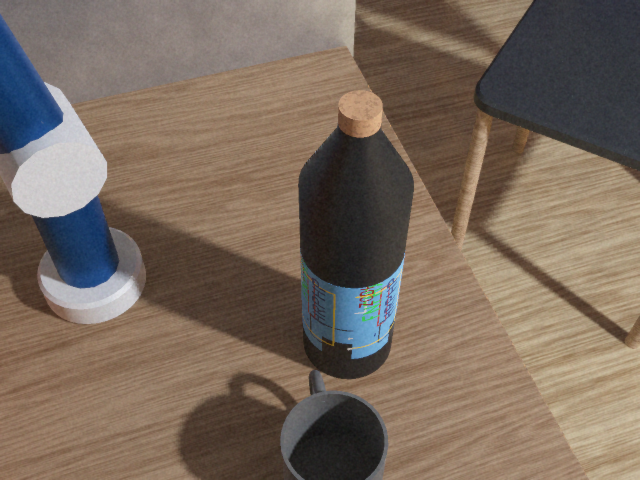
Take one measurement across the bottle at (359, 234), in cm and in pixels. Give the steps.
Actual size ≈ 8.3 cm
Opposite edges: (300, 234), (407, 234)
Size in the image = 407 - 300 = 107 px
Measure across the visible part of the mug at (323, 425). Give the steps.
Actual size ≈ 8.2 cm
Opposite edges: (283, 425), (384, 425)
Size in the image = 384 - 283 = 101 px
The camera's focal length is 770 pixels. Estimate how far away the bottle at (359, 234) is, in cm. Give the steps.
Depth = focal length × actual size / size in the image = 770 × 8.3 / 107 = 59.7 cm
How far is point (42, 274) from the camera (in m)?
0.775
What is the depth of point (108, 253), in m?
0.751
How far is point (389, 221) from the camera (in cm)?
56.3
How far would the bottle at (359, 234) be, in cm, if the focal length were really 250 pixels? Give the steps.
Depth = focal length × actual size / size in the image = 250 × 8.3 / 107 = 19.4 cm
